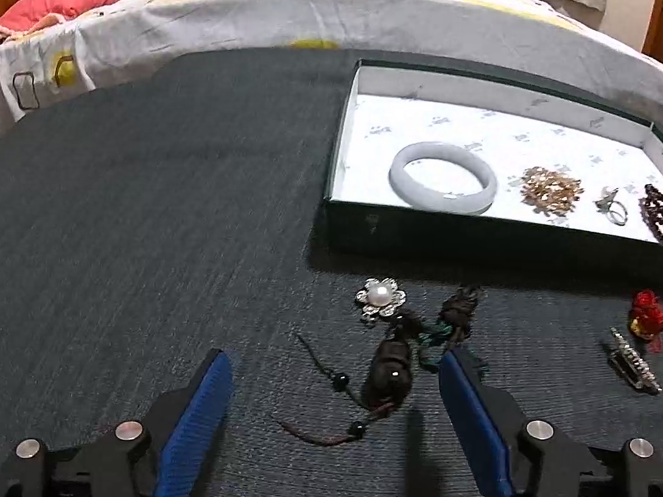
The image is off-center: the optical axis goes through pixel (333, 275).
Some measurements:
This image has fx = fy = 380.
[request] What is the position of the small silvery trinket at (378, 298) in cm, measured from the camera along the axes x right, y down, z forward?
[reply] (1.8, 1.6, 16.4)
